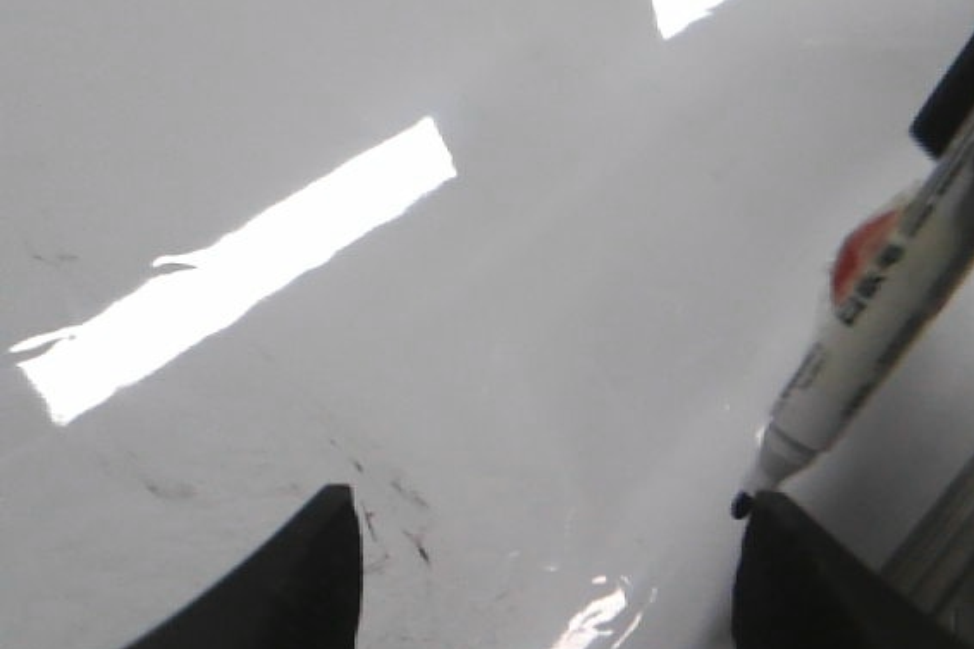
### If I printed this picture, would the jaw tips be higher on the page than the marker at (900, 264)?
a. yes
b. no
b. no

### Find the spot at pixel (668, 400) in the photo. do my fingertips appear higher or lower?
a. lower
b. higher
a. lower

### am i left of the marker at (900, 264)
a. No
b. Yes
b. Yes

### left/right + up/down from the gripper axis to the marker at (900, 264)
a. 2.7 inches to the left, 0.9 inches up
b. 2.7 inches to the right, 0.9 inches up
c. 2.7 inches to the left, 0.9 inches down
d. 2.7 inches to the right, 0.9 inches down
b. 2.7 inches to the right, 0.9 inches up

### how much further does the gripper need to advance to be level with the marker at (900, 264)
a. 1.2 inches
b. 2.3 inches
b. 2.3 inches

